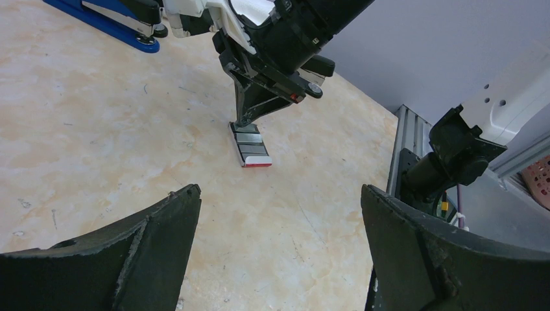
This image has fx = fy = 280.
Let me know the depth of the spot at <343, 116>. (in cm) 55.0 cm
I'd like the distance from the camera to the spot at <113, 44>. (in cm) 38.1 cm
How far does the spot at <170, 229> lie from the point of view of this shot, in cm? 10.8 cm
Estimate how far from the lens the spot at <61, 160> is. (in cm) 25.3 cm
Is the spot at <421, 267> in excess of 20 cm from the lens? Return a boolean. false
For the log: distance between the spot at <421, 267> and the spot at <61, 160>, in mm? 296 mm
